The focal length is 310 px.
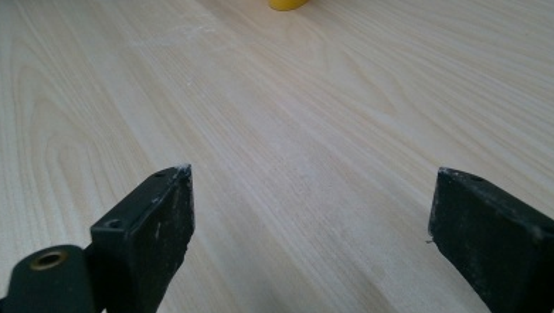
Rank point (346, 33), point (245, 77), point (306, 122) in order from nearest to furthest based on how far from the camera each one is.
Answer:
point (306, 122) → point (245, 77) → point (346, 33)

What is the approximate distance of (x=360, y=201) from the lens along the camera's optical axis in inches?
5.79

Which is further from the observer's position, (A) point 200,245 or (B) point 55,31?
(B) point 55,31

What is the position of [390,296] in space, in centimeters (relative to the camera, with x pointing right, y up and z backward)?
(4.5, -5.6, -12.1)

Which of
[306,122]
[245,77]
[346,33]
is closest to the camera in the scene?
[306,122]

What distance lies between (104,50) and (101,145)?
0.10 m

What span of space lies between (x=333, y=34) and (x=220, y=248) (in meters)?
0.18

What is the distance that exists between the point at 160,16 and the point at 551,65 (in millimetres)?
294

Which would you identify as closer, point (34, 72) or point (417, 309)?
point (417, 309)

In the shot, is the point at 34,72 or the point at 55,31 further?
the point at 55,31

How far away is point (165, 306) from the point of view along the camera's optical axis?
0.12 metres

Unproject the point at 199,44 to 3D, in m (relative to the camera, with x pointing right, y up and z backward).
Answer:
(-0.058, 0.084, -0.231)

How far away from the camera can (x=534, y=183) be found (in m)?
0.15

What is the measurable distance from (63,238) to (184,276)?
61 millimetres

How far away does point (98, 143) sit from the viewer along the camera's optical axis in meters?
0.17

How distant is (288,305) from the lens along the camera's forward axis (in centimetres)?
12.0

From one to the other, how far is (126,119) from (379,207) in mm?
151

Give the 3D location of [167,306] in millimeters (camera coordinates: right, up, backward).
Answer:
(-43, -59, -121)

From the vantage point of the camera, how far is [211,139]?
17.4 cm

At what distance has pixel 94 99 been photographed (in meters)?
0.20

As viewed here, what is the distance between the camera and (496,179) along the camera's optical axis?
0.15 meters

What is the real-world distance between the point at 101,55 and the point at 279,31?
13.3 centimetres

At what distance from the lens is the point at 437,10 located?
0.26 meters
